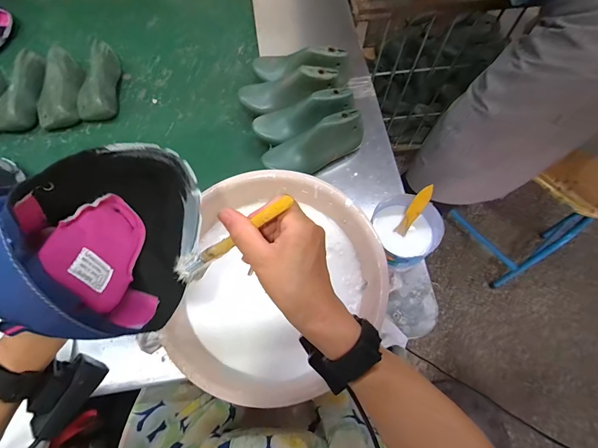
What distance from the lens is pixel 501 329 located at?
3.939 ft

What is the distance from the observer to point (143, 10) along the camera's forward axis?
867 millimetres

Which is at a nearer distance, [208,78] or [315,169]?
[315,169]

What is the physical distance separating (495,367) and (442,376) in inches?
7.44

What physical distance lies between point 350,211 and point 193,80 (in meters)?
0.55

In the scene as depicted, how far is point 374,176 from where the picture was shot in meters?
0.63

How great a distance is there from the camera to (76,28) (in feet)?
2.76

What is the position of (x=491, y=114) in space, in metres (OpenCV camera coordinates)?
(0.408, -0.232, 0.673)

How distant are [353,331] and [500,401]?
3.981ft

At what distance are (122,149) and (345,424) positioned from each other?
0.43 m

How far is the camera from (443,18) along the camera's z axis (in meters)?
1.31

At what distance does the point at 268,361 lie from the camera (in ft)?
1.42

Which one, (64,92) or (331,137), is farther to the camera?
(64,92)

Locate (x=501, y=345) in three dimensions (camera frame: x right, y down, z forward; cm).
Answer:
(74.4, 44.6, 116.8)

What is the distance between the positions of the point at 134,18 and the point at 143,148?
79.7 cm

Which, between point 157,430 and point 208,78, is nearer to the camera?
point 157,430

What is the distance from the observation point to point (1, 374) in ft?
0.87

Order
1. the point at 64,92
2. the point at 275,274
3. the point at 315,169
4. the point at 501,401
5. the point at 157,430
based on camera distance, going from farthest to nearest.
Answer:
1. the point at 501,401
2. the point at 64,92
3. the point at 315,169
4. the point at 157,430
5. the point at 275,274

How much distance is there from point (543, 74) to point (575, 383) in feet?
3.75

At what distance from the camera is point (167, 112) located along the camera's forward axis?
73.2 centimetres

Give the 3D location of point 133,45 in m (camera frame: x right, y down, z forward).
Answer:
(-0.427, -0.459, 0.819)

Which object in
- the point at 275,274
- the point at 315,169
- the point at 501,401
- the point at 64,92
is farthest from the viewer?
the point at 501,401

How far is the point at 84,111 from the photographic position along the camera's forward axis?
0.70 m
